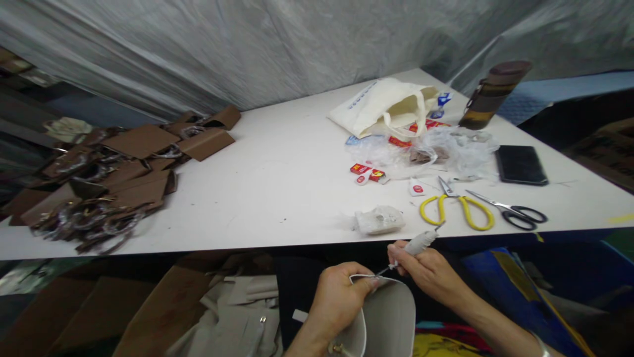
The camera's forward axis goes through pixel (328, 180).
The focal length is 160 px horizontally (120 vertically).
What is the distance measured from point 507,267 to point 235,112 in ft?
5.10

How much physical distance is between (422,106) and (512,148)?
0.30 m

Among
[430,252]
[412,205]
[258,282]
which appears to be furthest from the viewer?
[258,282]

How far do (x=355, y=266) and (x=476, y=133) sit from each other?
56.7cm

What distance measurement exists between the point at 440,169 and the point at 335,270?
428 millimetres

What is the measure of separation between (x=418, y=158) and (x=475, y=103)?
27.8 centimetres

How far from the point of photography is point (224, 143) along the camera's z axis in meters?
0.85

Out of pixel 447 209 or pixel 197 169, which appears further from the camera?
pixel 197 169

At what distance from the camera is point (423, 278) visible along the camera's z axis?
219mm

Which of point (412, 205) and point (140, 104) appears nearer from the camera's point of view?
point (412, 205)

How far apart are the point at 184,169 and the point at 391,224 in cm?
101.6

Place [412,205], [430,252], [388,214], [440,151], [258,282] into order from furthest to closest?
1. [258,282]
2. [440,151]
3. [412,205]
4. [388,214]
5. [430,252]

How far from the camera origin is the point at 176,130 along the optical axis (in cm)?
102.4

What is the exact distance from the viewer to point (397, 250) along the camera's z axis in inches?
9.75

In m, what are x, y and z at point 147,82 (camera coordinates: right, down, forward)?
(-1.178, -0.842, 1.020)

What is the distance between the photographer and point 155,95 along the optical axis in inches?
42.48

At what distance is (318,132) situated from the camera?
74.7 cm

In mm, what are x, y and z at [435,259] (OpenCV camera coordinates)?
(154, 153, 228)

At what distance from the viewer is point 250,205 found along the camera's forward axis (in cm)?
53.4

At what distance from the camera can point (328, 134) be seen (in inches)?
27.98

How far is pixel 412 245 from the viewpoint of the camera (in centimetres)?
23.7

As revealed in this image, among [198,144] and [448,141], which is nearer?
[448,141]

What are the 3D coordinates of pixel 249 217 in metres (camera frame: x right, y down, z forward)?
(-0.248, 0.156, 0.494)
